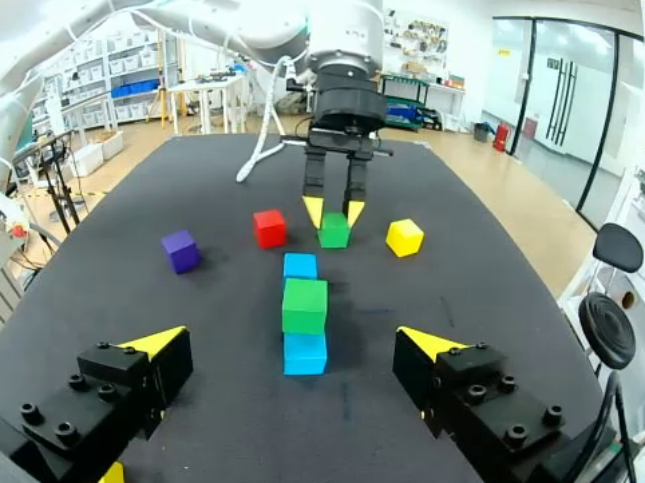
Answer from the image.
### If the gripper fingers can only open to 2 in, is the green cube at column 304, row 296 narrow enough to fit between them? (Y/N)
Y.

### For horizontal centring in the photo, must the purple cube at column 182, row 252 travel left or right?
Right.

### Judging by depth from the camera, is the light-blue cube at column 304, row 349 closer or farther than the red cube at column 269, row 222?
Closer.

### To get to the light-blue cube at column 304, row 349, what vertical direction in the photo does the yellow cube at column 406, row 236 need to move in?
Down.

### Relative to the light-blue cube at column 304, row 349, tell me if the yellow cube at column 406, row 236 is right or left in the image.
Right.

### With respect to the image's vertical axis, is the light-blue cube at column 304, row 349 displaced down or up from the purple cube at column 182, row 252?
Down.

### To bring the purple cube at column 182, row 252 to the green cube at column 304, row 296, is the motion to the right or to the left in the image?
Right.

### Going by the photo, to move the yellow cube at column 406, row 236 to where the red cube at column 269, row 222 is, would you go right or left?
Left.

